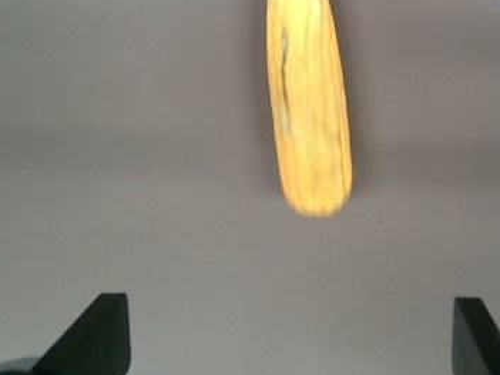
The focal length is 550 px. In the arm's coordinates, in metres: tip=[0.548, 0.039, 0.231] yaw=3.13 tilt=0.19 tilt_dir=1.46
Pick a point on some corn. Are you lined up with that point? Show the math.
Corn: pixel (311, 97)
Spot straight below the gripper: (318, 110)
Error right in the picture ≈ -0.004 m
Error up in the picture ≈ 0.009 m
Picture right, in the arm's axes = (cos(yaw), sin(yaw)) = (cos(3.13), sin(3.13)) = (-1.000, 0.012)
Picture up, in the arm's axes = (-sin(yaw), cos(yaw)) = (-0.012, -1.000)
Move = error right × picture right + error up × picture up = -0.004 × (-1.000, 0.012) + 0.009 × (-0.012, -1.000) = (0.004, -0.009) m
New position = tip + move = (0.548, 0.039) + (0.004, -0.009) = (0.552, 0.030) m
Length of the move = √(0.004² + (-0.009)²) = 0.010 m
Lined up (within 0.02 m)? 0.010 < 0.02, so yes
